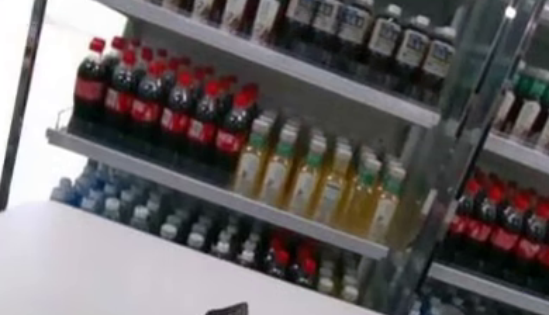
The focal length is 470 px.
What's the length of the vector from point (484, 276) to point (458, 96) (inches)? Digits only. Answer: 19.1
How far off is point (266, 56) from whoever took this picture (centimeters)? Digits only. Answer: 111.1
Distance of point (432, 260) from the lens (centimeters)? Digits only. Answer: 106.3
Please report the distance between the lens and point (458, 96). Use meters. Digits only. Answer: 1.050
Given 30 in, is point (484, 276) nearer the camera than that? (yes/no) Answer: No.
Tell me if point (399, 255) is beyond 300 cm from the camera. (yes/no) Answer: No.
